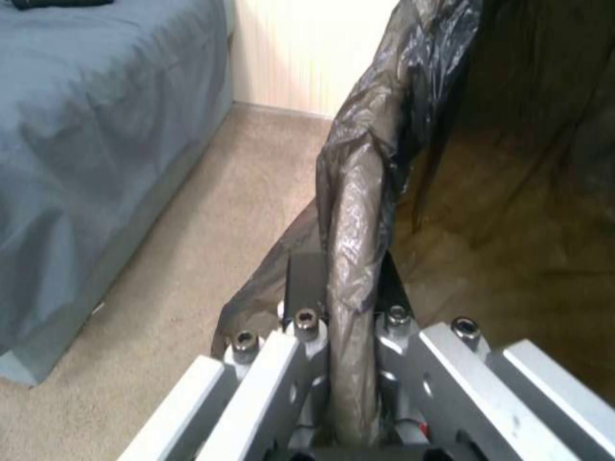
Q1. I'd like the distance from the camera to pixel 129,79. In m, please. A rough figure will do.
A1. It's about 0.50 m away.

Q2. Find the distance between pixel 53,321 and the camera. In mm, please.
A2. It's 462 mm away.

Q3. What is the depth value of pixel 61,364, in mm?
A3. 489 mm from the camera.

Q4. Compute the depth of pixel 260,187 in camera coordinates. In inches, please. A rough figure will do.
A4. That's 31 in.

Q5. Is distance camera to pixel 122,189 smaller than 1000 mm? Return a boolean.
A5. true

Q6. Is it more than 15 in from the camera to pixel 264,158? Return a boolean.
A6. true

